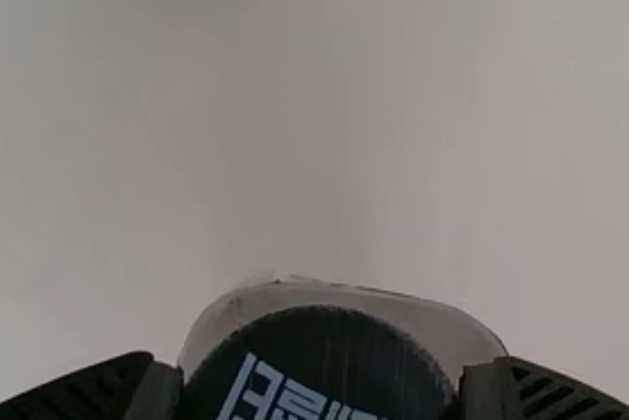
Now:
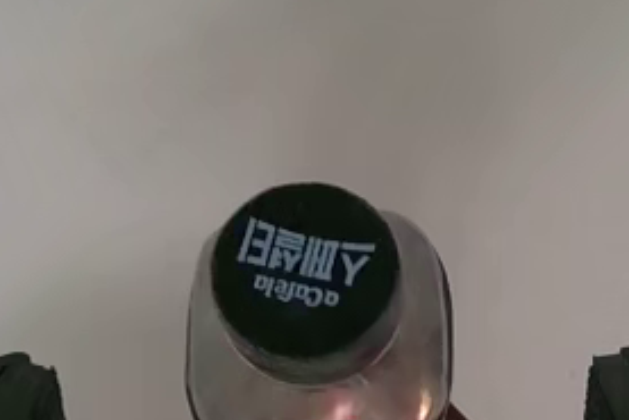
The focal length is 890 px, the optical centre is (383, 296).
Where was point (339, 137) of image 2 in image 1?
[239, 186]
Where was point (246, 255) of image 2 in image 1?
moved
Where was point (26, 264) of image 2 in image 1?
out of view
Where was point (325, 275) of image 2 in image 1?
moved
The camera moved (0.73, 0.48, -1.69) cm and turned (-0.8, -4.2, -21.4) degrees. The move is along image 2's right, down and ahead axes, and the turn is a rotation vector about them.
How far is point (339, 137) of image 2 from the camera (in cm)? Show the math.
In image 1: (239, 186)
Lens distortion: small
Without the rotation = (239, 186) rotated by (0.8, 4.2, 21.4) degrees = (355, 142)
Parallax in x = 355 - 339 = 16 px
Pixels from centre = 355 - 383 = -28 px
Depth = (focal length * move right - pixels from centre * move ahead) / parallax = (890 * 0.73 - (-28) * (-1.69)) / 16 = (649.7 - 47.32) / 16 = 602.38 / 16 = 37.6 cm
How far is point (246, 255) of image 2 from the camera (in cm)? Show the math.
In image 1: it moved, so can't triangulate
Estimated depth ~ 18.5 cm
